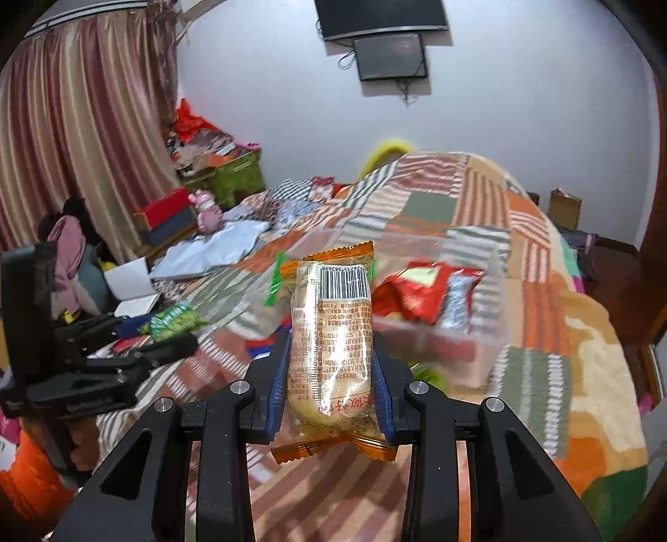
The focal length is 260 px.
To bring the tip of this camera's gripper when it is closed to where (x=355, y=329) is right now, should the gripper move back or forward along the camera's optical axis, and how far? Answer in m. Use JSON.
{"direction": "back", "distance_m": 0.024}

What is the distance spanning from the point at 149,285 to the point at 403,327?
32.21 inches

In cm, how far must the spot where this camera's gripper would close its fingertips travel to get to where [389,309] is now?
10.7

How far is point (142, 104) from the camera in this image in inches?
46.53

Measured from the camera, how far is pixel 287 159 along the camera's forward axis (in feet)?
5.71

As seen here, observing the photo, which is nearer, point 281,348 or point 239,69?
point 281,348

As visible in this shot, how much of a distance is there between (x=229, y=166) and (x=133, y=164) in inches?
28.83

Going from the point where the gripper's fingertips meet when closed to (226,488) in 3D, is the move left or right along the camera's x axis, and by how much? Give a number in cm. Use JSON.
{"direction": "left", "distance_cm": 2.3}

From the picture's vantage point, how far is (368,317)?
109 mm

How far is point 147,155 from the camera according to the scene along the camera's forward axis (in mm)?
1345

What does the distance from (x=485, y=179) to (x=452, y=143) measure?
0.94 m

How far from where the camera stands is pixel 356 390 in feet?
0.30

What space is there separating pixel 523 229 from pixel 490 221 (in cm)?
7.4

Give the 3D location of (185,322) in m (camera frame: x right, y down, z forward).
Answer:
(-0.104, 0.034, 0.170)

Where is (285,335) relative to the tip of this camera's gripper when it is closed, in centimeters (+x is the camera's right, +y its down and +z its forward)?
(-1.9, -1.1, -1.9)

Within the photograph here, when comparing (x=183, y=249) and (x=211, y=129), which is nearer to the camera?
(x=183, y=249)

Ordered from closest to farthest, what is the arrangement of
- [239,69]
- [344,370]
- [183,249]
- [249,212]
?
[344,370], [183,249], [249,212], [239,69]

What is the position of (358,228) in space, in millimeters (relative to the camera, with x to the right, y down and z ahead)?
(64, -95, 495)

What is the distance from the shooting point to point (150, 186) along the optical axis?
144.3 centimetres

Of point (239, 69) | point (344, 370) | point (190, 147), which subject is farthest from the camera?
point (190, 147)

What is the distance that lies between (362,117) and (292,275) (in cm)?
160.1

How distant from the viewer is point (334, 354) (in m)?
0.10

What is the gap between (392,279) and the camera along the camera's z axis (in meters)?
0.22

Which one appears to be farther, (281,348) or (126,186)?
(126,186)

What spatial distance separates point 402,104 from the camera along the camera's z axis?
1.23 m

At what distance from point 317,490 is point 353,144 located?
67.49 inches

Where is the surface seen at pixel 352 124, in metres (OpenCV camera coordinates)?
(0.164, -0.961, 1.426)
